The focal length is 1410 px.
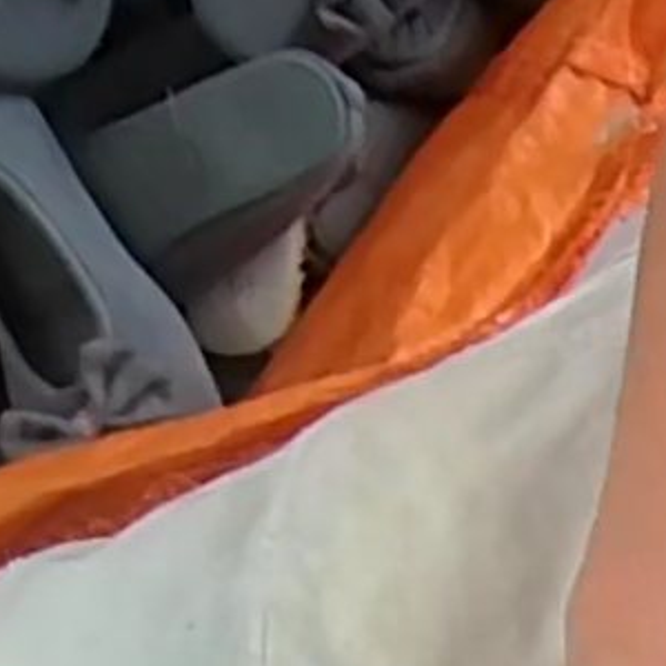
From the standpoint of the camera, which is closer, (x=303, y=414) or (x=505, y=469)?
(x=505, y=469)

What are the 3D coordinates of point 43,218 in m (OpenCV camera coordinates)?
(-0.128, -0.051, 0.620)

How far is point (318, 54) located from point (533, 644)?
1.242ft

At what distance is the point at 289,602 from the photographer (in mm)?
336

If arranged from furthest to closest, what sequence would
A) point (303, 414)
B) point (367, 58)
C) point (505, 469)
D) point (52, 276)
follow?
1. point (367, 58)
2. point (52, 276)
3. point (303, 414)
4. point (505, 469)

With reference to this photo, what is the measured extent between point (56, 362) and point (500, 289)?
0.214 m

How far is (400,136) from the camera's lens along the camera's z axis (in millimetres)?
753

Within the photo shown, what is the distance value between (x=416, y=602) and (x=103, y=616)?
75 millimetres

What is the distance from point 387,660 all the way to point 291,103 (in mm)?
354

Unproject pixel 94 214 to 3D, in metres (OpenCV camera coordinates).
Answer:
(-0.109, -0.054, 0.640)

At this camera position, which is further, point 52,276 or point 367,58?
point 367,58

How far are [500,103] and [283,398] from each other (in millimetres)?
236

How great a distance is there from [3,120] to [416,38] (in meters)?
0.221

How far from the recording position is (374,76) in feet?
2.412

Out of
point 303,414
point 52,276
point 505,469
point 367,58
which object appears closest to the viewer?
point 505,469

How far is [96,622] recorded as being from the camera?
342mm

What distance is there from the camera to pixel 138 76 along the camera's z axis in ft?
2.327

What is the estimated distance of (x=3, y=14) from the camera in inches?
24.85

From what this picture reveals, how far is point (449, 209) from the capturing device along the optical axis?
0.671m

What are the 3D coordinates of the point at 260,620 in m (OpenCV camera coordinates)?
(-0.017, 0.067, 0.336)

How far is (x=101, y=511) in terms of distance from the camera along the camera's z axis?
552 millimetres

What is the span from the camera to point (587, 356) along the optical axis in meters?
0.379

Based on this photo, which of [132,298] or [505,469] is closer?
[505,469]
